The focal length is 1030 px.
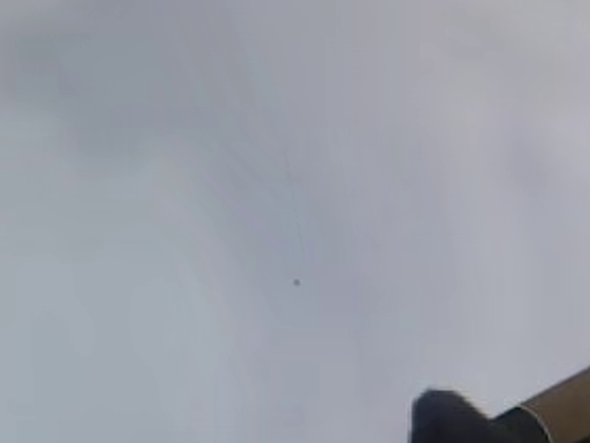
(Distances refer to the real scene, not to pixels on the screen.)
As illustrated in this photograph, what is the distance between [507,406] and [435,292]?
4.5 centimetres

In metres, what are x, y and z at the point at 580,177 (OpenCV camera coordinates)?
(0.101, -0.016, 0.389)

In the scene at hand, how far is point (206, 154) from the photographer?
0.345 m

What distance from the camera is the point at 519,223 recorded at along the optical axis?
1.242 ft

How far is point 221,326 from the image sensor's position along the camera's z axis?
33.9cm

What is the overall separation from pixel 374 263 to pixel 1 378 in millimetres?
131

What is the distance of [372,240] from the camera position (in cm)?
36.0

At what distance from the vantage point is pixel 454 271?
1.208 ft

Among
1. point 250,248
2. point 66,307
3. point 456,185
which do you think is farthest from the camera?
point 456,185

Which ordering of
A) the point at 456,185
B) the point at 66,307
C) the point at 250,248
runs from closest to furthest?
the point at 66,307 → the point at 250,248 → the point at 456,185

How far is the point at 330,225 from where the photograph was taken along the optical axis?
35.6 centimetres

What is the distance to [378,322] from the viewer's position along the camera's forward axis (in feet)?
1.171

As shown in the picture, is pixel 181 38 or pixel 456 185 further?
pixel 456 185

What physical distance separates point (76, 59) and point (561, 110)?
0.176m

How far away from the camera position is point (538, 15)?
15.45 inches

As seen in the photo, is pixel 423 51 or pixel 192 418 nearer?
pixel 192 418

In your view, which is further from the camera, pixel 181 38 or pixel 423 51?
pixel 423 51

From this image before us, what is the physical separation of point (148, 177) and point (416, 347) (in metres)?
0.108

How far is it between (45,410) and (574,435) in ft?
3.305

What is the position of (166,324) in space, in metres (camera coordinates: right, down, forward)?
(-0.041, 0.033, 0.334)

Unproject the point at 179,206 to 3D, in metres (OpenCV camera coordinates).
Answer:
(-0.038, -0.005, 0.340)

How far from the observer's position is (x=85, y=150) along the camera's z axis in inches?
13.08

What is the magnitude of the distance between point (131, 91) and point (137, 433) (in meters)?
0.112
